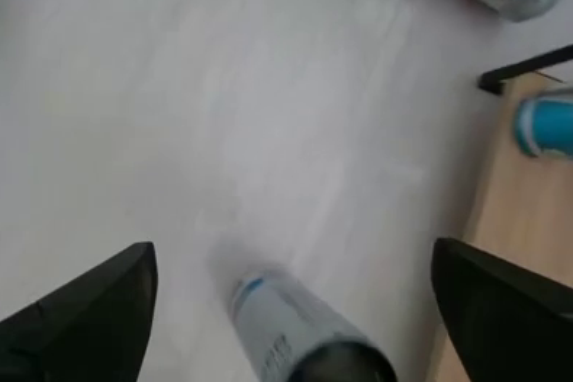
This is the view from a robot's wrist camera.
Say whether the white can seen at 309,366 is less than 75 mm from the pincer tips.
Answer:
Nope
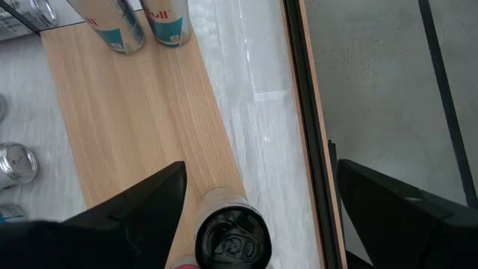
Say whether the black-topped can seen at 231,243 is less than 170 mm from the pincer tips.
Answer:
Yep
